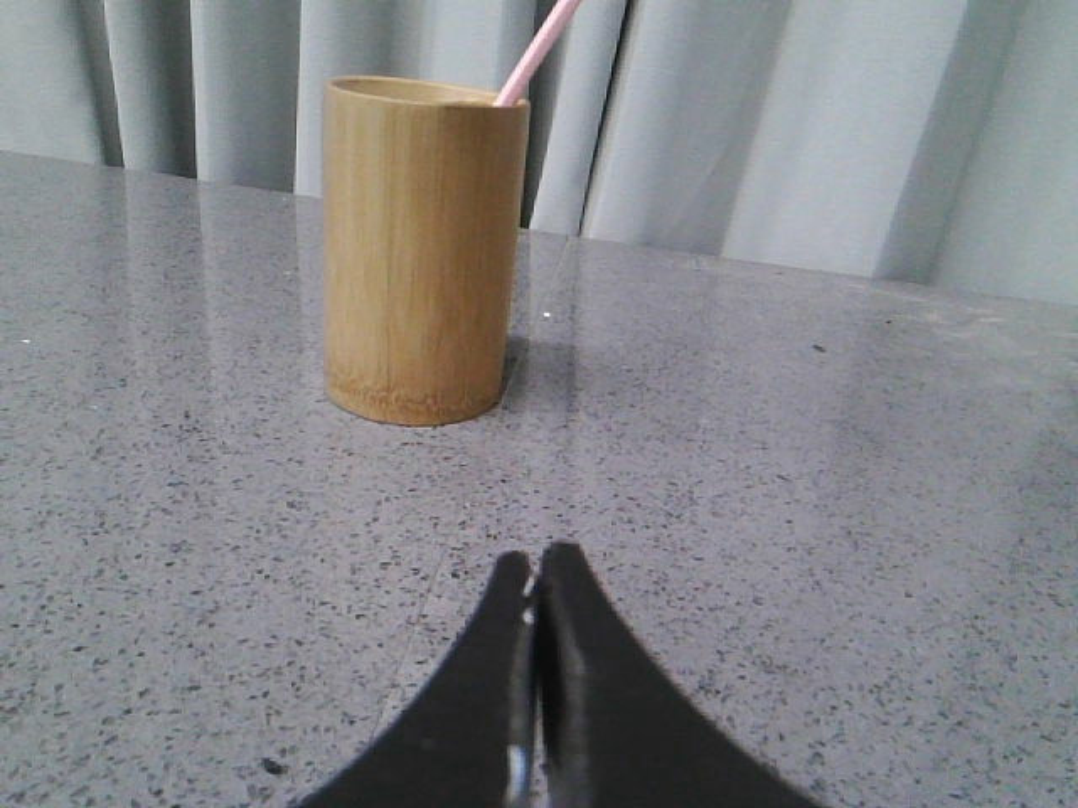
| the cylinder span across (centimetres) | 7 |
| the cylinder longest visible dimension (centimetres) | 15 |
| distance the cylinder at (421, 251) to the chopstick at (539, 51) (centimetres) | 10 |
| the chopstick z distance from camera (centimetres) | 34 |
